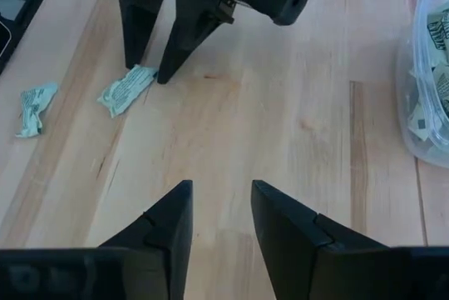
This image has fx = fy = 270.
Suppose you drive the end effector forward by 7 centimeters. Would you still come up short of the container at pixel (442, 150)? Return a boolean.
false
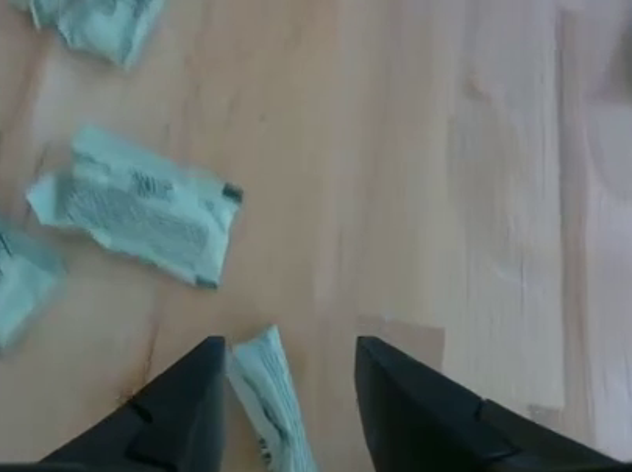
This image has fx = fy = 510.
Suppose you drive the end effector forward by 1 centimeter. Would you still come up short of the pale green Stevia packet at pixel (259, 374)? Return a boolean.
true
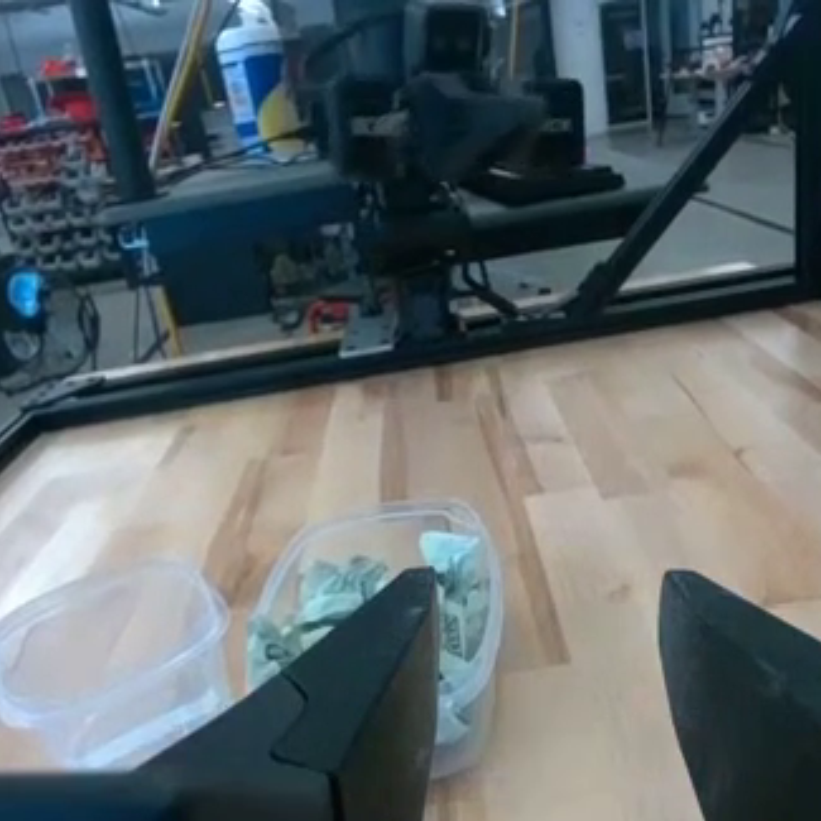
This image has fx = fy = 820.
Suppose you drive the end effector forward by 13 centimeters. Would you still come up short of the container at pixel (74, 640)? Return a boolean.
true
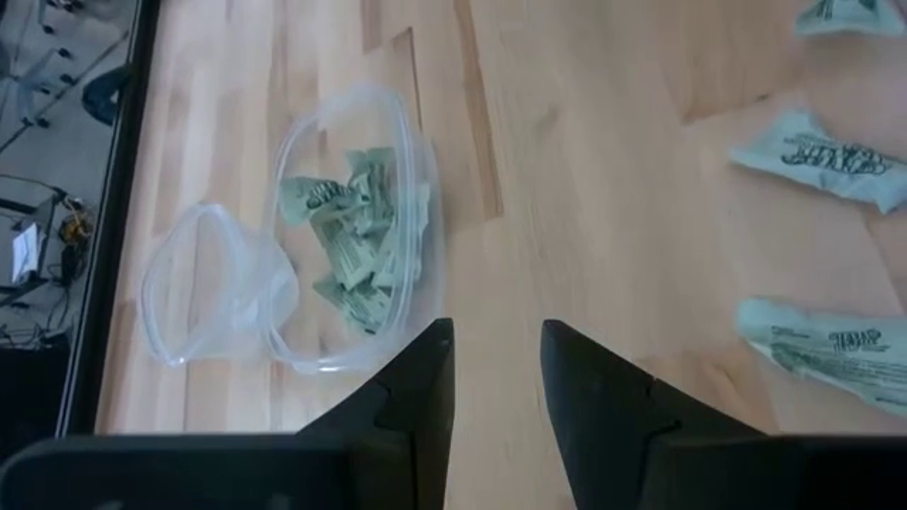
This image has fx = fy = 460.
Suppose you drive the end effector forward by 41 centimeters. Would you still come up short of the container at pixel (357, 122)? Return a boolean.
false
